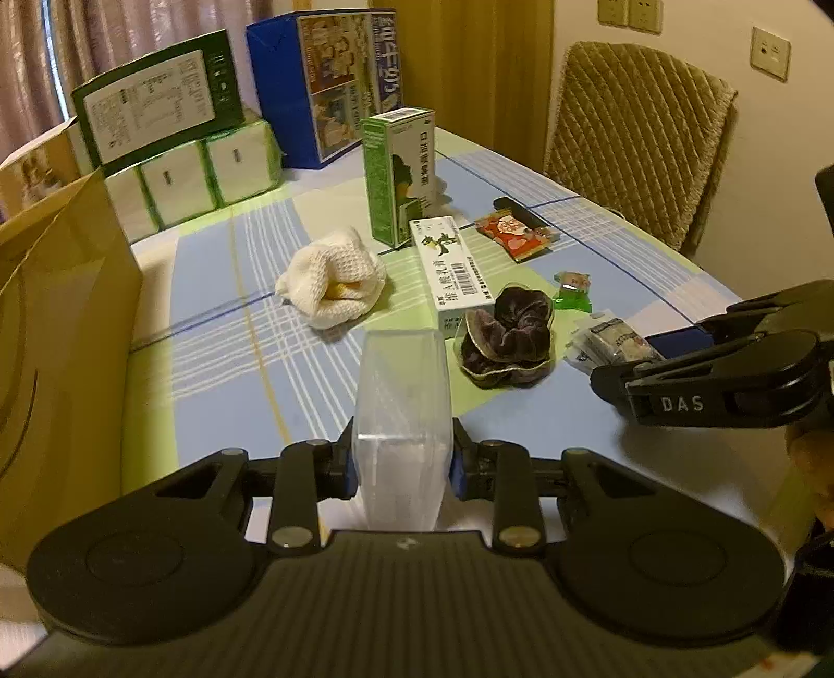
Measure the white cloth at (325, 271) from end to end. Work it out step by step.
Real size ≈ 6.3 cm
Edges: (303, 247), (363, 314)
Apparent size = √((363 - 303)² + (314 - 247)²) = 90 px
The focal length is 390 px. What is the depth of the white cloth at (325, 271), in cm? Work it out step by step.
Depth = focal length · real size / apparent size = 390 · 6.3 / 90 = 27.3 cm
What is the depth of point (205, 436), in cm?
21.2
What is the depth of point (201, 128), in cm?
37.1
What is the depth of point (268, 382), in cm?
24.2
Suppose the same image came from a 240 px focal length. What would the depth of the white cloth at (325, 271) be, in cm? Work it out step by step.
Depth = focal length · real size / apparent size = 240 · 6.3 / 90 = 16.8 cm
